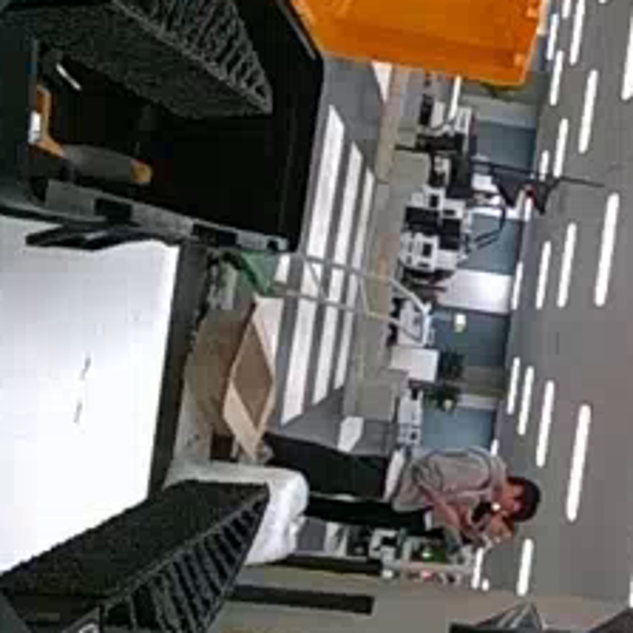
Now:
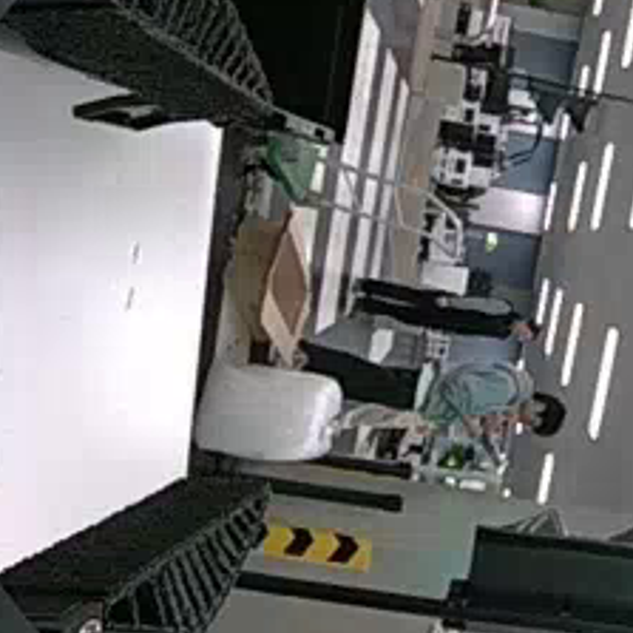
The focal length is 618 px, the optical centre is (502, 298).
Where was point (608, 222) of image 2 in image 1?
[574, 300]
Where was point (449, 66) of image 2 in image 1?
[414, 156]
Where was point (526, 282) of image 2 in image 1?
[497, 361]
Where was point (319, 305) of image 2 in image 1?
[284, 395]
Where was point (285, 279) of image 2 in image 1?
[249, 371]
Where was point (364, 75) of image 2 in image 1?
[330, 166]
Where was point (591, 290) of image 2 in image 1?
[561, 368]
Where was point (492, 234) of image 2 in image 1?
[460, 315]
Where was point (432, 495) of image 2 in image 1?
[404, 593]
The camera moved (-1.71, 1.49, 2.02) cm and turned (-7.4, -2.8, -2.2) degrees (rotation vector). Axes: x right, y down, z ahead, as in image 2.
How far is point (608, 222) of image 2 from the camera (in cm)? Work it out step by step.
In image 1: (574, 300)
Lens distortion: small
Corrected for the turn = (574, 300) rotated by (7.4, 2.8, 2.2) degrees = (607, 223)
Disparity in x = 607 - 608 = -1 px, too small to triangulate
Estimated depth ~ 812.3 cm
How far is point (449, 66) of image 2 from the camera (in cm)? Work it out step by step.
In image 1: (414, 156)
Lens distortion: small
Corrected for the turn = (414, 156) rotated by (7.4, 2.8, 2.2) degrees = (449, 67)
Disparity in y = 67 - 66 = 1 px, too small to triangulate
Estimated depth ~ 657.6 cm
